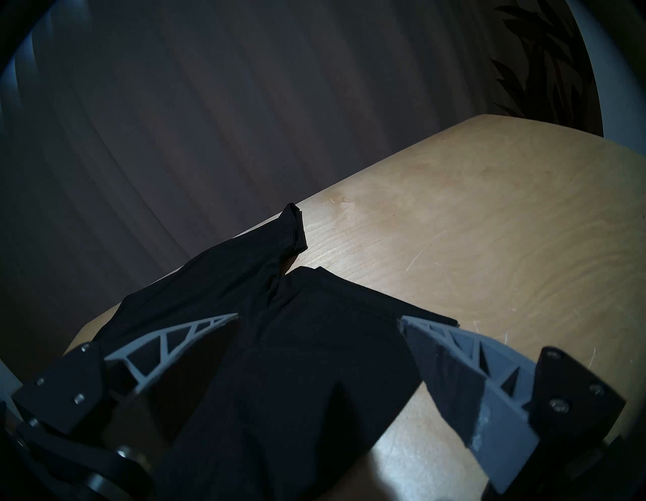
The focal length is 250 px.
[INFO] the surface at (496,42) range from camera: 745 mm
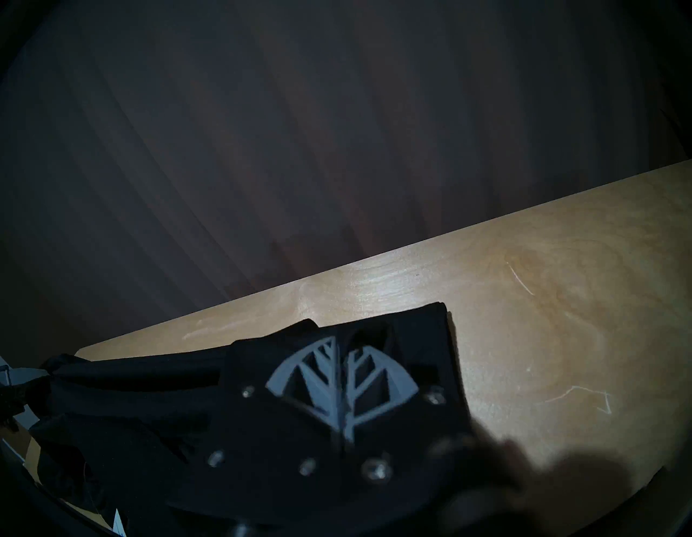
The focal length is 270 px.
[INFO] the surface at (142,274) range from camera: 1084 mm
